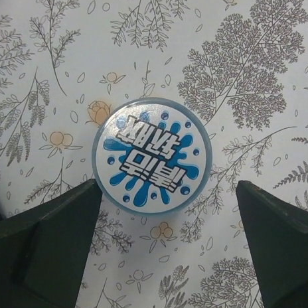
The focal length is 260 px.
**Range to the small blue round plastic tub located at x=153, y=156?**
Around 0.138 m.

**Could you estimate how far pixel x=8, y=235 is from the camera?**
Around 0.073 m.

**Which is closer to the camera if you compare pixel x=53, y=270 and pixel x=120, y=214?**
Pixel x=53, y=270.

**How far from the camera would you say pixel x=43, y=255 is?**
Around 0.086 m.

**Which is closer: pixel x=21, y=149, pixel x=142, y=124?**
Pixel x=142, y=124.

